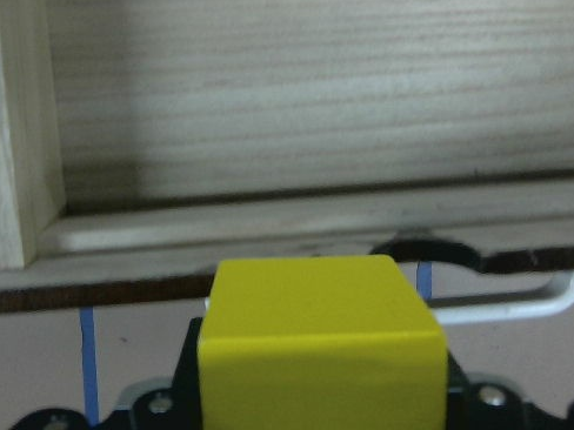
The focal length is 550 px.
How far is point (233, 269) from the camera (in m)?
0.138
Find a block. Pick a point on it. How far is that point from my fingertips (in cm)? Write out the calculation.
Where the fingertips would meet: at (307, 345), depth ≈ 16.0 cm
Block: at (321, 348), depth ≈ 10.7 cm
Ahead = object depth − fingertip depth = 10.7 − 16.0 = -5.3 cm
Right of the fingertips ≈ -0.1 cm
Down from the fingertips ≈ -1.8 cm
Straight-line distance = √(ahead² + right² + down²) = √((-5.3)² + (-0.1)² + (-1.8)²) = 5.6 cm
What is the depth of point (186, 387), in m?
0.112
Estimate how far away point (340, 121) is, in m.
0.261
